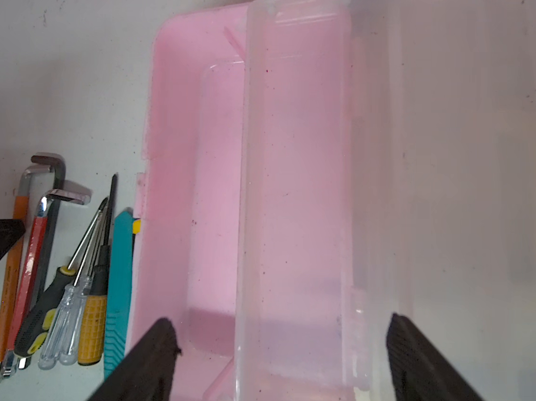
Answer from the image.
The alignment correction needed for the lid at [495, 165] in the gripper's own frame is 17 cm to the right and 3 cm down.
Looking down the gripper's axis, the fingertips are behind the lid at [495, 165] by 15 cm.
